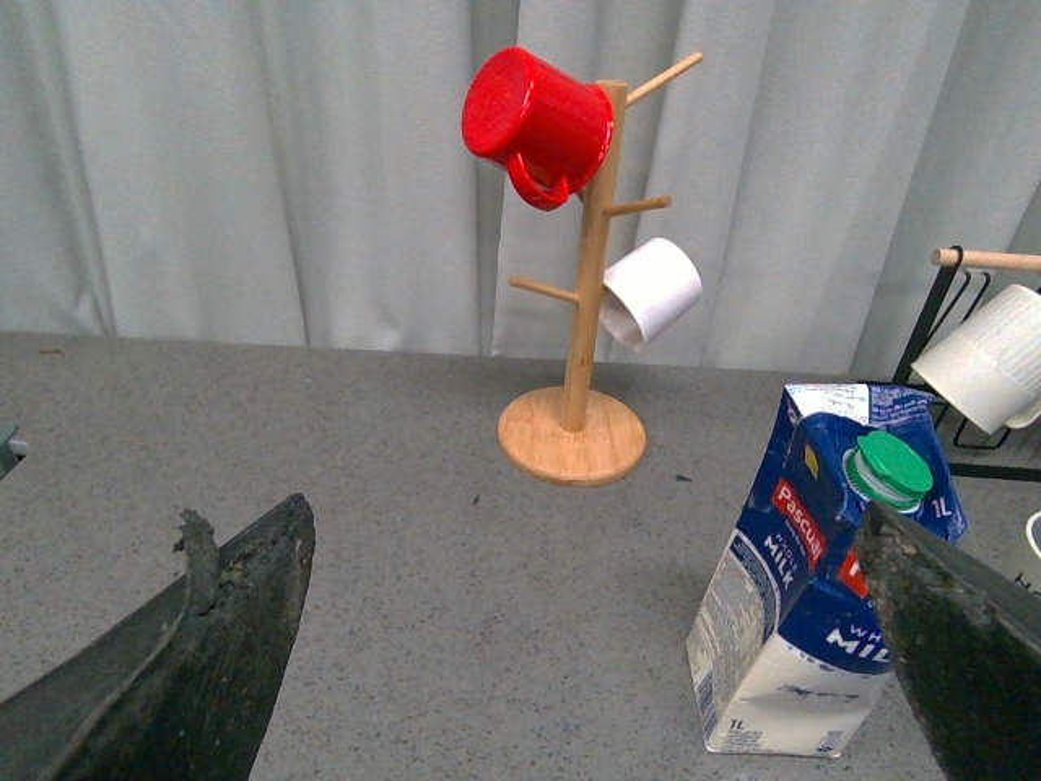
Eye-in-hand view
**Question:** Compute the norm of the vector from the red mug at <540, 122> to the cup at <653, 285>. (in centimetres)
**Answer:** approximately 16.9 centimetres

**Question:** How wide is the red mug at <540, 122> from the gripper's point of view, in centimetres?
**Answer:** approximately 9.2 centimetres

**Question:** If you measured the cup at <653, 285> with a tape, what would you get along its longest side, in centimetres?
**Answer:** approximately 8.9 centimetres

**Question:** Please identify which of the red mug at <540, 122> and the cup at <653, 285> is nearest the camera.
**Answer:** the red mug

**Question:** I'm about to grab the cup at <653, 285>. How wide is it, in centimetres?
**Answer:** approximately 6.4 centimetres

